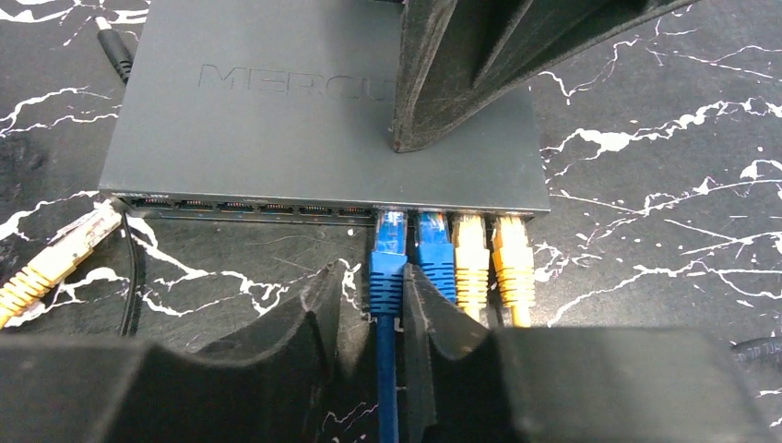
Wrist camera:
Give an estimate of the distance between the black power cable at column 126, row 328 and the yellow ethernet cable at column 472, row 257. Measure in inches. 4.9 inches
